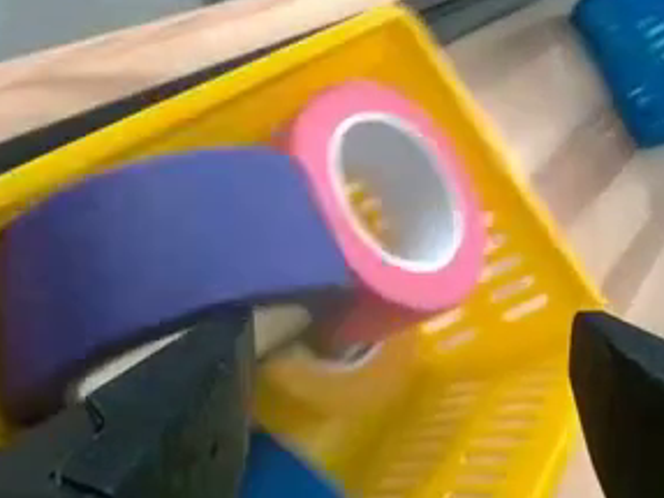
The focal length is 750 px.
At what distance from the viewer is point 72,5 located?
1.286 meters

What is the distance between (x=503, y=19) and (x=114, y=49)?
0.216 m

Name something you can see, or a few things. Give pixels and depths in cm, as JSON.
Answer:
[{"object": "yellow basket", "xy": [461, 394], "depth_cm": 21.2}, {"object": "pink tape roll", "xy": [392, 209], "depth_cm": 18.1}]

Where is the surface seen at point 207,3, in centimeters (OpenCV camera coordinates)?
(-25.0, -49.2, 149.3)

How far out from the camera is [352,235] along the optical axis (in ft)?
0.521

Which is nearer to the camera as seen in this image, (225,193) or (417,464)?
(225,193)

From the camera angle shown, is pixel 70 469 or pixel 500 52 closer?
pixel 70 469

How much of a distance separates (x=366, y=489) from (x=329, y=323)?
5.0cm

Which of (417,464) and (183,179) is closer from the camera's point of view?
(183,179)

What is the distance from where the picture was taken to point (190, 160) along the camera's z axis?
0.421 ft

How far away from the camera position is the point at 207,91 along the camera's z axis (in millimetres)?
143

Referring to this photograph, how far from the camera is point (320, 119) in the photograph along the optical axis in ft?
0.550

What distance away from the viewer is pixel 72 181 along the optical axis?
0.396 feet

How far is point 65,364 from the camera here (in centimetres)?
10.9

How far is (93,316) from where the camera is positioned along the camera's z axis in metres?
0.111

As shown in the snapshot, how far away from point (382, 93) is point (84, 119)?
7.5cm

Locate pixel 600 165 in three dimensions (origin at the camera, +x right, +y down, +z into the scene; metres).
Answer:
(0.133, -0.041, 0.366)

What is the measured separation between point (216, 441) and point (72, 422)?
1.9 cm
